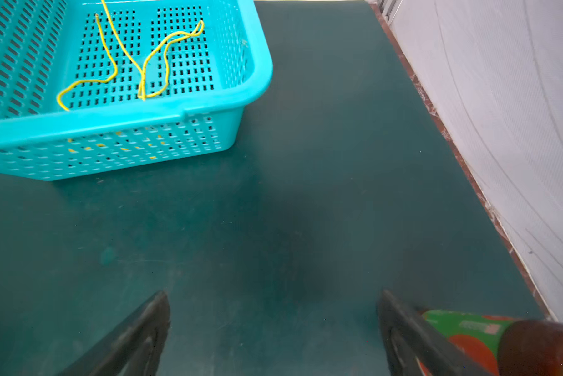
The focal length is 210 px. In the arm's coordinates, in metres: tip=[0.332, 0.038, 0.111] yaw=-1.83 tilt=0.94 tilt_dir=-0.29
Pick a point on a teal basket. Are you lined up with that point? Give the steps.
Teal basket: pixel (92, 120)
Where the gripper would land if lowered vertically: (264, 300)
Error right in the image ≈ -0.101 m
Error up in the image ≈ 0.085 m
Image right, in the arm's axes = (cos(yaw), sin(yaw)) = (cos(-1.83), sin(-1.83)) = (-0.256, -0.967)
Image up, in the arm's axes = (-sin(yaw), cos(yaw)) = (0.967, -0.256)
Move = error right × image right + error up × image up = -0.101 × (-0.256, -0.967) + 0.085 × (0.967, -0.256) = (0.108, 0.076) m
Goal = tip + move = (0.332, 0.038) + (0.108, 0.076) = (0.440, 0.114) m
Distance to move = √(0.108² + 0.076²) = 0.132 m
Lined up (within 0.02 m)? 0.132 ≥ 0.02, so no
